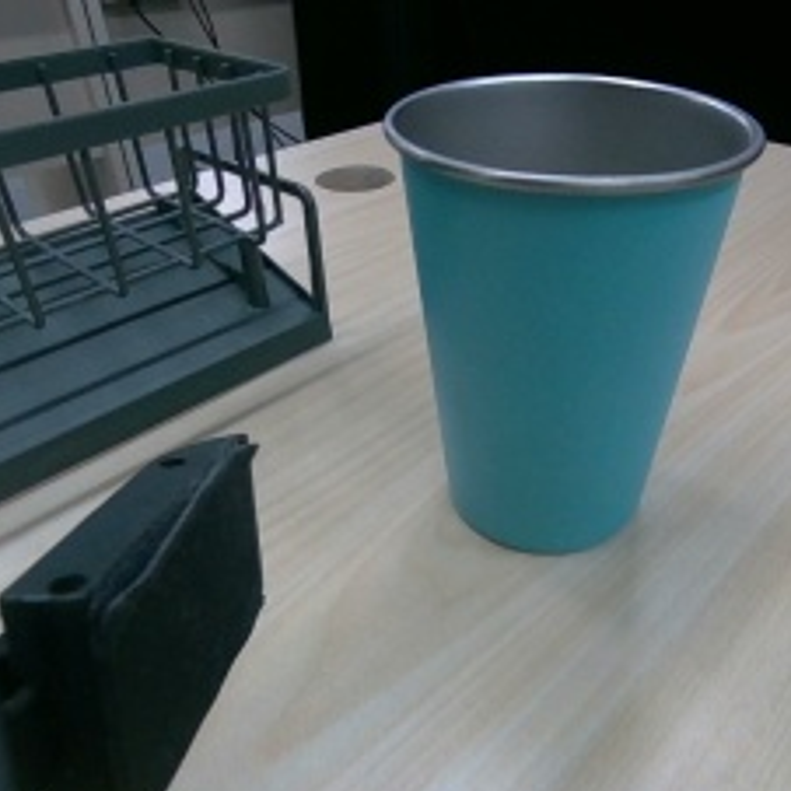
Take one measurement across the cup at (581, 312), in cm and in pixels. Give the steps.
Actual size ≈ 6.9 cm
Edges: (415, 254), (689, 350)
Size in the image = √((689 - 415)² + (350 - 254)²) = 290 px
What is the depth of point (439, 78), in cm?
144.7
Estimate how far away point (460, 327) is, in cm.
17.6
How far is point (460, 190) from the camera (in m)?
0.151
